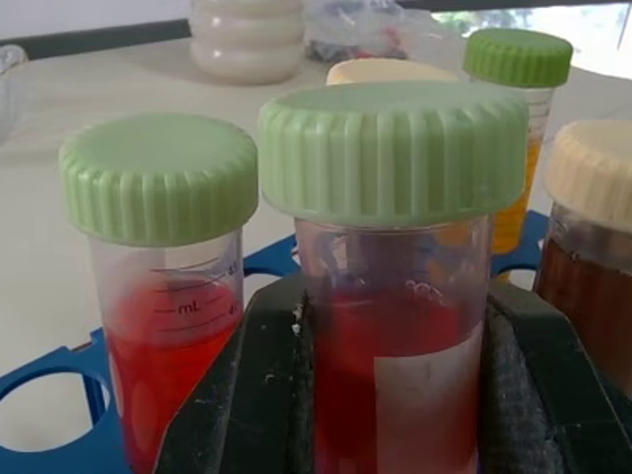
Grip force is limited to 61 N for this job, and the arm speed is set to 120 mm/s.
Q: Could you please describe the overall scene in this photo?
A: Several plastic screw-cap tubes stand on a light-coloured surface, some of them in a blue rack. They hold red, orange-yellow and dark brown contents, and their caps are green or cream. A white container and some clear plastic wrapping are in the background.
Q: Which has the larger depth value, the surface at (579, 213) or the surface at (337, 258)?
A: surface at (579, 213)
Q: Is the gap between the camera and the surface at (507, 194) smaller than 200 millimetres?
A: yes
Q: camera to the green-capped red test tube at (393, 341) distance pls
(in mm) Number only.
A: 77
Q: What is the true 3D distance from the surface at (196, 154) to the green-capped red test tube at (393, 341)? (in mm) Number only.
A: 47
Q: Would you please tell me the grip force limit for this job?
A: The grip force limit is 61 N.
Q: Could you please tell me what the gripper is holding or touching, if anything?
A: The gripper's dark fingers are around a tube with a light green cap and red contents.
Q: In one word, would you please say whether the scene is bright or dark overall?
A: Bright
